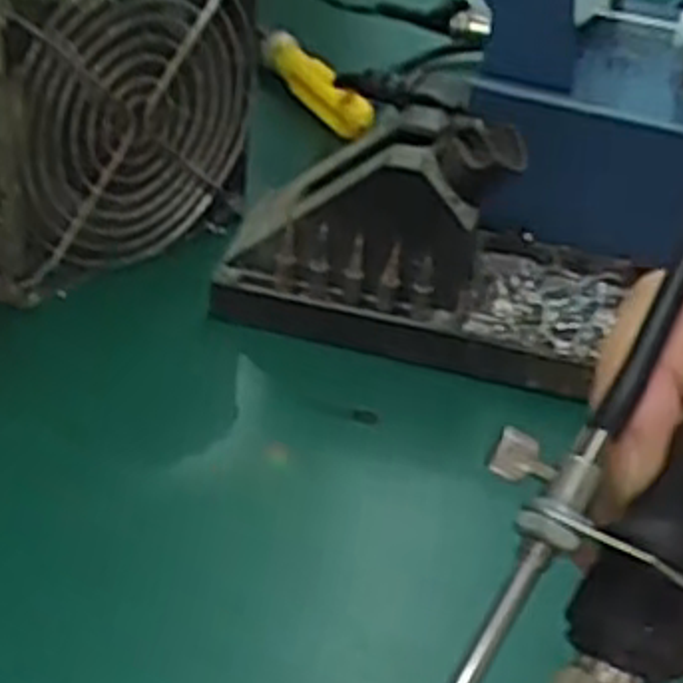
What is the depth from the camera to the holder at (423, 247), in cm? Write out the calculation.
Edges: (249, 212), (623, 295)
True size parallel to the image plane ~ 14.2 cm
Size in pixels = sqrt((623 - 249)**2 + (295 - 212)**2) = 383 px
Focal length ~ 1120 px
Distance from the camera = focal length * true size / size in pixels = 1120 * 14.2 / 383 = 41.5 cm
